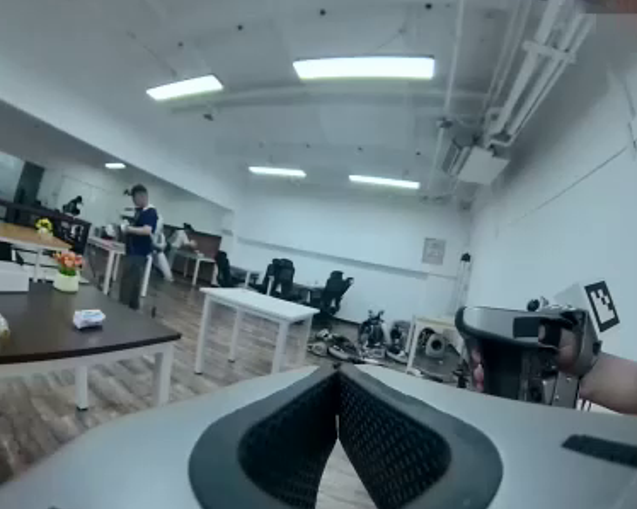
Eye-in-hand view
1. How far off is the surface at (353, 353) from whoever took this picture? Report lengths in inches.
134.8 inches
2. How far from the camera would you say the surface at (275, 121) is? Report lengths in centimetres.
425.6 centimetres
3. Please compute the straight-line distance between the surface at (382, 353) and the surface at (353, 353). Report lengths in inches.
20.9 inches
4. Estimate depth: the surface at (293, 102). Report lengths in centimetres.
335.2 centimetres
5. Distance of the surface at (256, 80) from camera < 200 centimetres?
nope
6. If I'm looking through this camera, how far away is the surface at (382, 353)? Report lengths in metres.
3.657 metres
